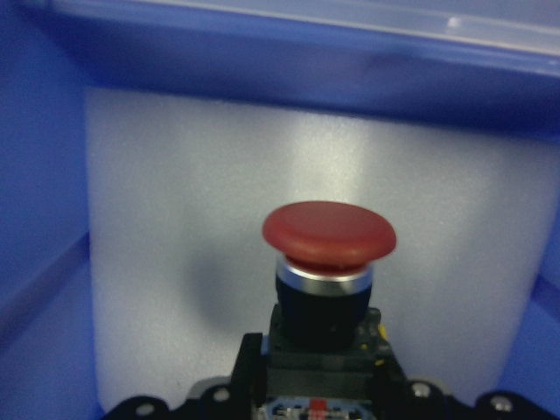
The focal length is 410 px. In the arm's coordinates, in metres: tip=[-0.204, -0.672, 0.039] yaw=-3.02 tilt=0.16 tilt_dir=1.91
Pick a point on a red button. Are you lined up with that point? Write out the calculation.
Red button: pixel (321, 235)
Spot straight below the gripper: (311, 356)
Offset right in the picture ≈ 0.002 m
Offset up in the picture ≈ 0.055 m
Picture right, in the arm's axes = (cos(yaw), sin(yaw)) = (cos(-3.02), sin(-3.02)) = (-0.993, -0.121)
Picture up, in the arm's axes = (-sin(yaw), cos(yaw)) = (0.121, -0.993)
Move = offset right × picture right + offset up × picture up = 0.002 × (-0.993, -0.121) + 0.055 × (0.121, -0.993) = (0.005, -0.055) m
Goal = tip + move = (-0.204, -0.672) + (0.005, -0.055) = (-0.199, -0.727) m
Length of the move = √(0.005² + (-0.055)²) = 0.055 m
Lined up (within 0.02 m)? 0.055 ≥ 0.02, so no
